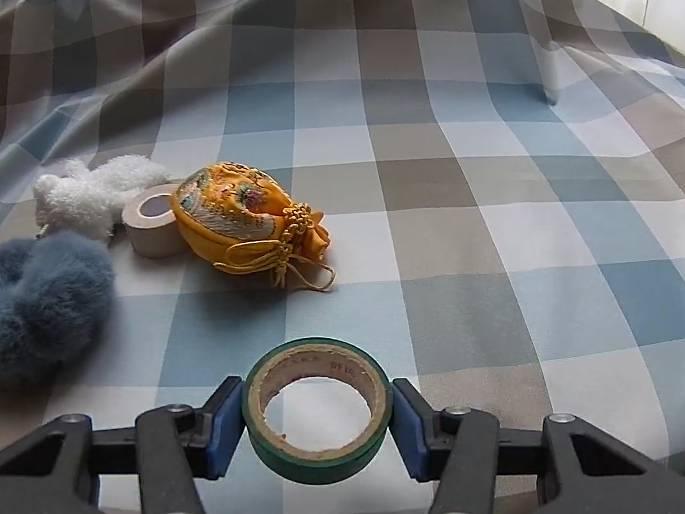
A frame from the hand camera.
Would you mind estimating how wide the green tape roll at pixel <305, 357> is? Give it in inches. About 1.7 in.
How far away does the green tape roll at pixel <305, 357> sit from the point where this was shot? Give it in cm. 14.8 cm from the camera.
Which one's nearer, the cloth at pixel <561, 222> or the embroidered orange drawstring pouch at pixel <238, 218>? The embroidered orange drawstring pouch is closer.
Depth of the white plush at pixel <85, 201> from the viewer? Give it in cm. Maybe 27.2 cm.
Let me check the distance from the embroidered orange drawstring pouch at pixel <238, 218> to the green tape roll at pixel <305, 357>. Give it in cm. The distance is about 10.8 cm.
